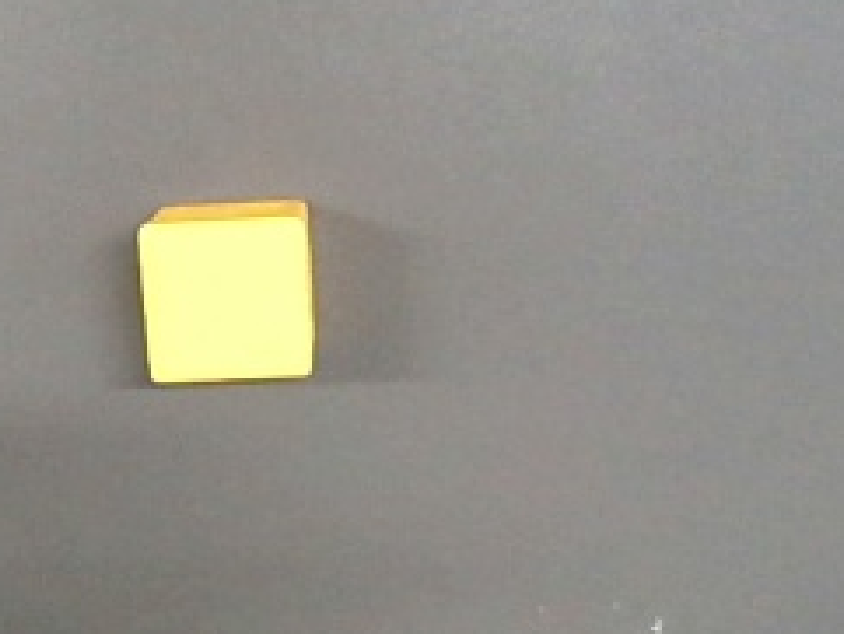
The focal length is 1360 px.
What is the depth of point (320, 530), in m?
0.48
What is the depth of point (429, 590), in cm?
48.2
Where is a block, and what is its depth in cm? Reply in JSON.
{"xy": [229, 302], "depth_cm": 40.7}
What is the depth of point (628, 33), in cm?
43.5
